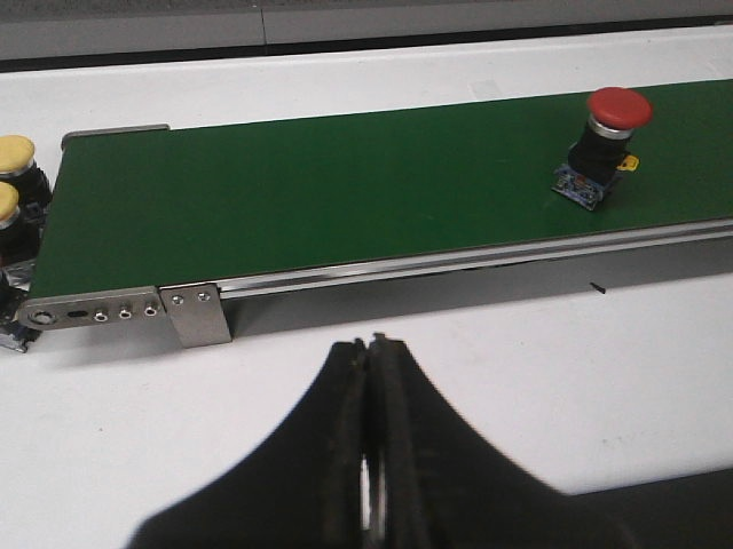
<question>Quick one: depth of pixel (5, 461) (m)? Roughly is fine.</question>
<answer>0.34</answer>
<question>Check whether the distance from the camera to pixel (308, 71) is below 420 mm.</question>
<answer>no</answer>
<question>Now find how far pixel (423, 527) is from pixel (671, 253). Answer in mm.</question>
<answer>464</answer>
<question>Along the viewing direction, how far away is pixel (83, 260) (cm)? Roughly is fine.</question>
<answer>35</answer>
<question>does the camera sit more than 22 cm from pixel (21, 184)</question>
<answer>yes</answer>
